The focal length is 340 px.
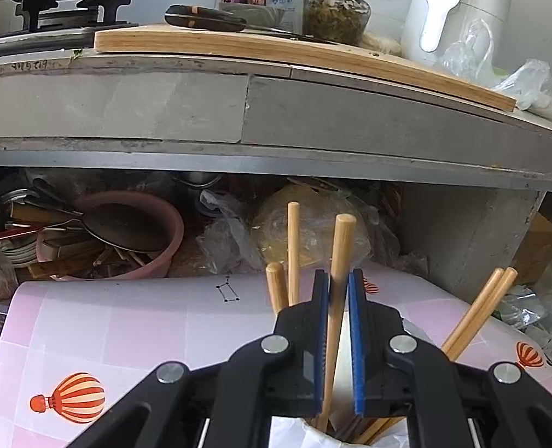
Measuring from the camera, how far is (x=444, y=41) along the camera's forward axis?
1.641ft

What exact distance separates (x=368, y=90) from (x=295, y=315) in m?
0.23

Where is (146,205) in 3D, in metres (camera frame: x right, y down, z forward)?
(-0.258, -0.032, 0.632)

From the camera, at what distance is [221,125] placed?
25.8cm

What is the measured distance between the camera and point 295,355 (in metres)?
0.08

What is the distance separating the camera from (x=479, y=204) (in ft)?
1.49

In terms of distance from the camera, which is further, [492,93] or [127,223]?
[127,223]

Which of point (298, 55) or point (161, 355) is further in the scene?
point (161, 355)

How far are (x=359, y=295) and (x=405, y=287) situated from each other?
43.4 cm

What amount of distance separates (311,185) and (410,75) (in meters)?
0.32

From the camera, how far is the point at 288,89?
0.25m

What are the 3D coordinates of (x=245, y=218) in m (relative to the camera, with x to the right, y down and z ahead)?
(-0.054, -0.009, 0.606)

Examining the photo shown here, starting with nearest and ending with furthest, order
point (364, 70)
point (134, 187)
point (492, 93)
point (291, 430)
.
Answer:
1. point (291, 430)
2. point (364, 70)
3. point (492, 93)
4. point (134, 187)

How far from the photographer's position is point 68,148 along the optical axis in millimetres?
246

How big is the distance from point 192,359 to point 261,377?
1.034 ft

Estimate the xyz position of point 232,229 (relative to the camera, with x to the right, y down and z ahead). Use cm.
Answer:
(-7.6, 0.9, 58.8)

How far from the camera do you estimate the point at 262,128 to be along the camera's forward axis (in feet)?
0.87

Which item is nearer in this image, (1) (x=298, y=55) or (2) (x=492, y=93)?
(1) (x=298, y=55)

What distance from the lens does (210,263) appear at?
52.9 cm

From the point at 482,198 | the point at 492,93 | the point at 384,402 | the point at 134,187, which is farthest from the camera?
the point at 134,187

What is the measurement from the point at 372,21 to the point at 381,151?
2.048 feet

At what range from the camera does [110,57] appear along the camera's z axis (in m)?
0.21

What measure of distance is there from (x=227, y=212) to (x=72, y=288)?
30.5 cm
